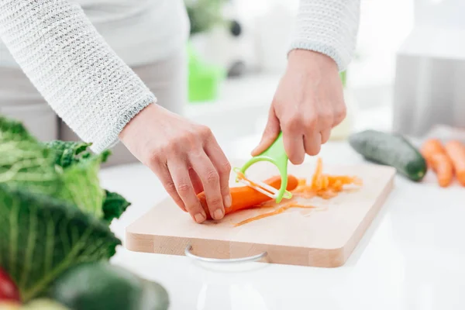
**Question:** I'm about to grab the carrot at <249, 195>. How wide is it?
a. 0.10 m
b. 0.03 m
c. 0.05 m
d. 0.20 m
**Answer:** b.

**Question:** Please identify which of the carrot at <249, 195> and the cucumber at <390, 152> is nearest the camera.
a. the carrot
b. the cucumber
**Answer:** a.

**Question:** What is the length of the green container at its widest or tallest, whichever is longer?
a. 0.08 m
b. 0.14 m
c. 0.23 m
d. 0.05 m
**Answer:** b.

**Question:** Now find how far the cucumber at <390, 152> is from the carrot at <249, 195>.
a. 0.20 m
b. 0.32 m
**Answer:** b.

**Question:** width of the green vegetable peeler?
a. 0.04 m
b. 0.07 m
**Answer:** b.

**Question:** Would the cucumber at <390, 152> go between two walls 0.11 m apart?
a. Yes
b. No
**Answer:** a.

